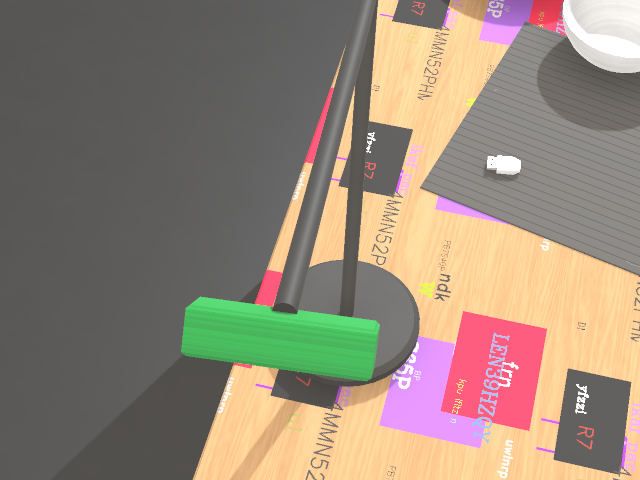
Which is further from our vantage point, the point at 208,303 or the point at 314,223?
the point at 314,223

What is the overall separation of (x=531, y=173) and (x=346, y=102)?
482 millimetres

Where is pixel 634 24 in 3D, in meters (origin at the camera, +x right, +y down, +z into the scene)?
(0.324, -0.222, 1.301)

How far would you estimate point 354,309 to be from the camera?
41.98 inches

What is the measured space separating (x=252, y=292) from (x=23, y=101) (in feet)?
1.86

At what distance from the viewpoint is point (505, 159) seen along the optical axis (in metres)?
1.18

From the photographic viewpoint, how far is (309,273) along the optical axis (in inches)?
42.88

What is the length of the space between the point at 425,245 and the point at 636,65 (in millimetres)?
288

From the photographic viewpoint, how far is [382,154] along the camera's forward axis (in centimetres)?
119.9

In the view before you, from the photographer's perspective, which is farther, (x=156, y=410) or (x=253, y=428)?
(x=156, y=410)

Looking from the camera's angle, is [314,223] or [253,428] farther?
[253,428]

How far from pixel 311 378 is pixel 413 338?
92 mm

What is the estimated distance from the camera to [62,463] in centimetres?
173.7

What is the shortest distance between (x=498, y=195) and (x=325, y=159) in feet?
1.66

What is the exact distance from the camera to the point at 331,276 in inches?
42.81

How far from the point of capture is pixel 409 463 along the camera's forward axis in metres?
1.00

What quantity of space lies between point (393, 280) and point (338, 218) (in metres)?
0.10

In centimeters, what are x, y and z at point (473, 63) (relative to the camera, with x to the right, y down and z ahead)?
(15.5, -17.8, 127.6)

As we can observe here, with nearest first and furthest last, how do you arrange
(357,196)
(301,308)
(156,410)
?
1. (357,196)
2. (301,308)
3. (156,410)

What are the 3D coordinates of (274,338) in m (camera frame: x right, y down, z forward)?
(-0.021, 0.046, 0.587)

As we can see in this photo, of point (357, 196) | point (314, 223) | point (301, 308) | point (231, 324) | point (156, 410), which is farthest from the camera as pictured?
point (156, 410)

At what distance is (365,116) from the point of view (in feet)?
3.03

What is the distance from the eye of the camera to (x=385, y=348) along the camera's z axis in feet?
3.42
